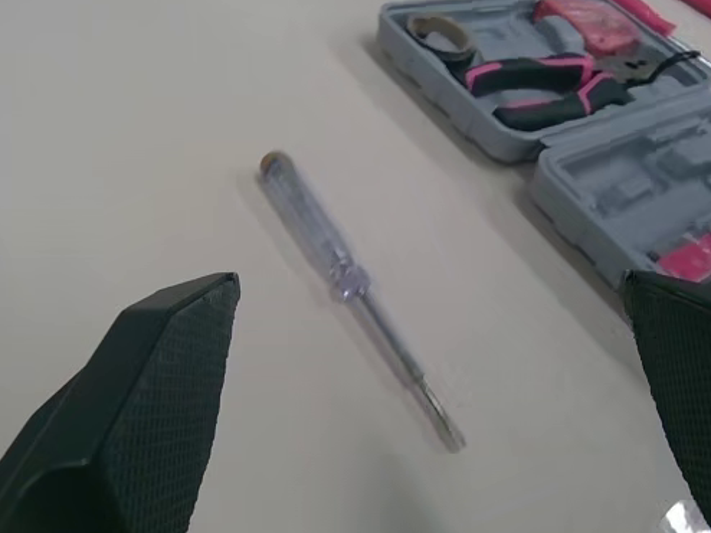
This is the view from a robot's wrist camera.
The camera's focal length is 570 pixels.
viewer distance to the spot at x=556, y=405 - 18 centimeters
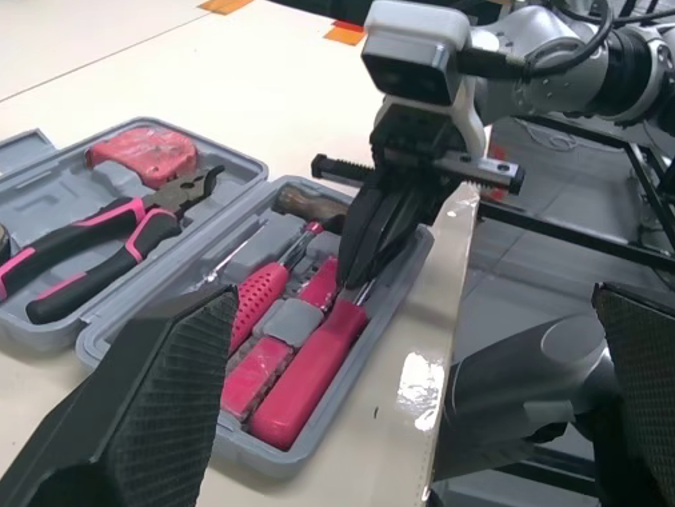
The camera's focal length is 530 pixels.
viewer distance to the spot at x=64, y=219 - 32 centimeters
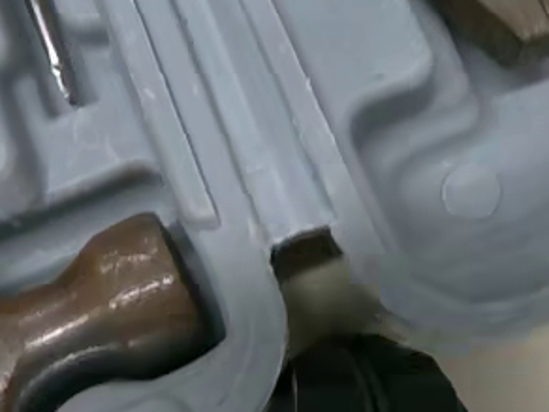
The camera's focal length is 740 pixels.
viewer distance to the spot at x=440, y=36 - 10 centimeters
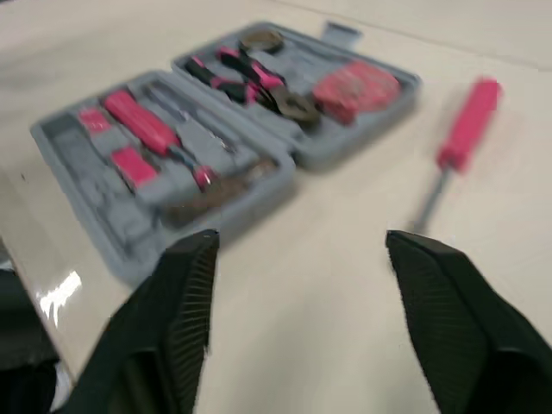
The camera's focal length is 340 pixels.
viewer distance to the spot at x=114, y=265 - 18 centimeters
